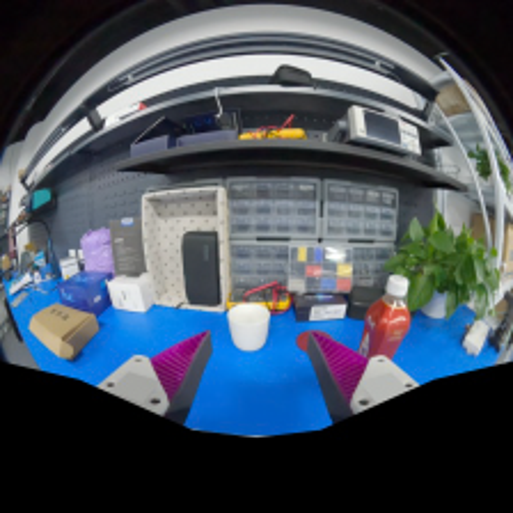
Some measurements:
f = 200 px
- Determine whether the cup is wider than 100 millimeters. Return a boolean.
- False
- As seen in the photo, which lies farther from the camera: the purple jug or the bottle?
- The purple jug
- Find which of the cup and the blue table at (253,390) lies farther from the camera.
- The cup
